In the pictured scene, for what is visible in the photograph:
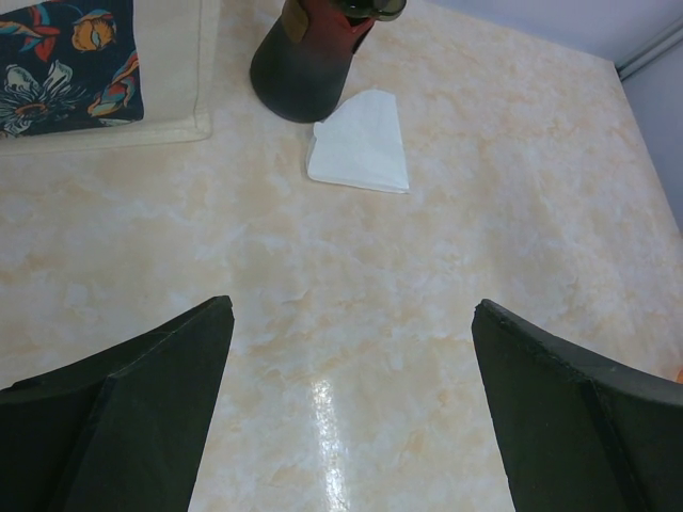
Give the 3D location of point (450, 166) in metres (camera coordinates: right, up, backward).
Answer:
(0.118, 0.102, -0.474)

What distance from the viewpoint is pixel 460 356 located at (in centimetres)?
39.8

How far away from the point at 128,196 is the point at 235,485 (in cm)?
22.4

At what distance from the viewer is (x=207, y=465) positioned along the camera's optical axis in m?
0.282

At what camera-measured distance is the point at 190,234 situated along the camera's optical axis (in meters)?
0.326

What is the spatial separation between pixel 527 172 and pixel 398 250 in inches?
9.55

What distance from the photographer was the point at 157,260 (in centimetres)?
30.9

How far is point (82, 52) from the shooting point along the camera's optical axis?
218mm

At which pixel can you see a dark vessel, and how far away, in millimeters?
(311, 54), 337 millimeters

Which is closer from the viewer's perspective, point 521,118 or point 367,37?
point 367,37

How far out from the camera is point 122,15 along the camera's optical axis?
0.213m

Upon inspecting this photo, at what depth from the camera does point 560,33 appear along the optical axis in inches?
26.39

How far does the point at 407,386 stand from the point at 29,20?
344mm

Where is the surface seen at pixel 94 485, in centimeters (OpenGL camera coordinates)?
(-4.5, -4.1, -7.4)

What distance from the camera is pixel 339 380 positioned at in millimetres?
341

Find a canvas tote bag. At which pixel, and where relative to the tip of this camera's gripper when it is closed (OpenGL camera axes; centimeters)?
[108, 64], offset (-13.7, 12.9, -8.7)

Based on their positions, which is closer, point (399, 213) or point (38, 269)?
point (38, 269)

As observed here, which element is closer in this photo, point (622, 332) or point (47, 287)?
point (47, 287)

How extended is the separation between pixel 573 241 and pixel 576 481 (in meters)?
0.514

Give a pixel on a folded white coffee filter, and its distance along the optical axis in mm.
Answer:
(362, 144), 415 mm
